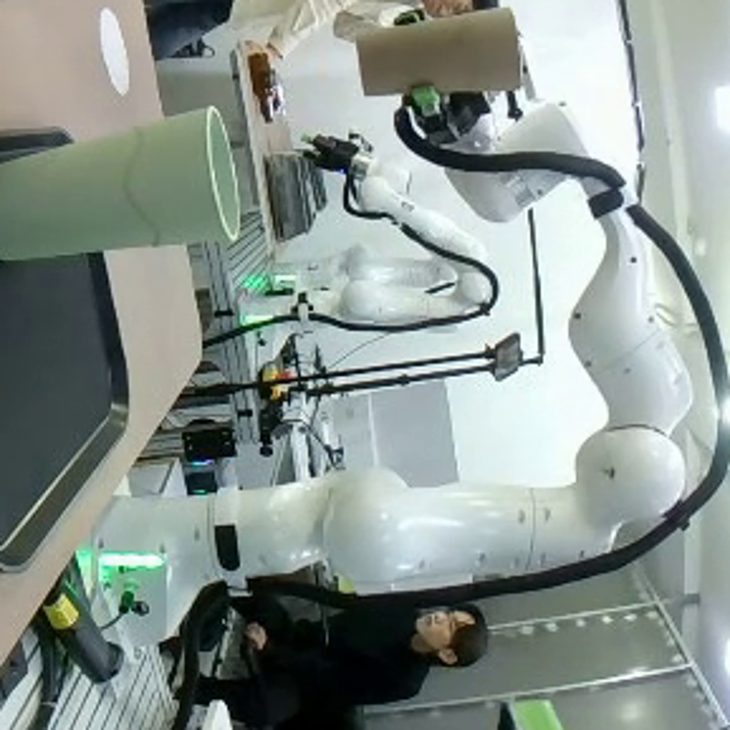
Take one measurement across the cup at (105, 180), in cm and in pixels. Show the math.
Physical span ~ 6.8 cm
Endpoints: (101, 140), (114, 248)
Apparent span = sqrt((114 - 101)**2 + (248 - 140)**2) = 109 px
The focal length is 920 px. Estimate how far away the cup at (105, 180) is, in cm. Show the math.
Depth = focal length * physical span / apparent span = 920 * 6.8 / 109 = 57.4 cm
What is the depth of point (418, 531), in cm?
101.2
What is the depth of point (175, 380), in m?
1.02
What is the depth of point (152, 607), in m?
1.09
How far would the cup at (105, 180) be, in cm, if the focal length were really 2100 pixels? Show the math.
Depth = focal length * physical span / apparent span = 2100 * 6.8 / 109 = 131.0 cm
